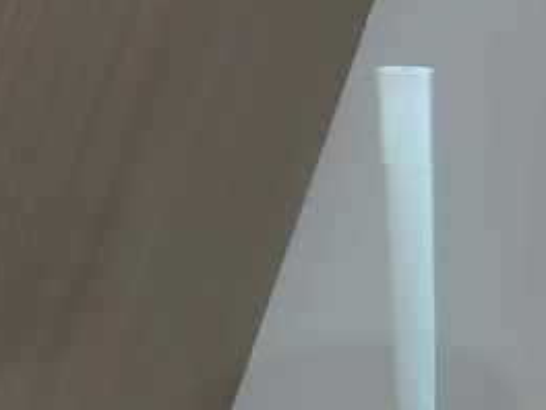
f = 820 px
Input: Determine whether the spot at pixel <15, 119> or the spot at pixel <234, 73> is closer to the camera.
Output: The spot at pixel <15, 119>
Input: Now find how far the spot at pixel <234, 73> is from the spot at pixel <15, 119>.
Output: 19.1 centimetres
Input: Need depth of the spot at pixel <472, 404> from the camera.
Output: 58.4 centimetres
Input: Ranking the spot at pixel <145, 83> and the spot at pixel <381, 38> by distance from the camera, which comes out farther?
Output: The spot at pixel <381, 38>
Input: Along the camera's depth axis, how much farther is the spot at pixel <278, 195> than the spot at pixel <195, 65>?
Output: 16.1 centimetres
